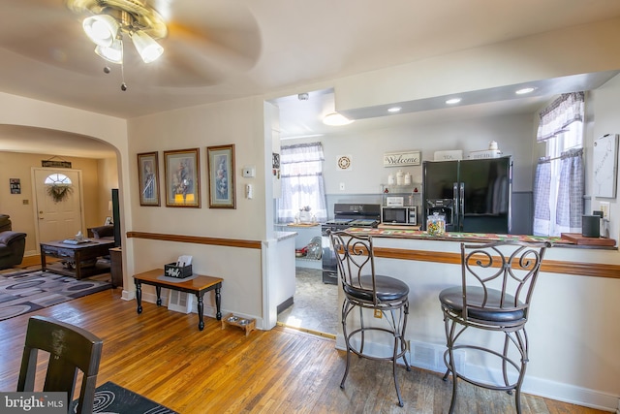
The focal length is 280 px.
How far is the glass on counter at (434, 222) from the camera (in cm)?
225.6
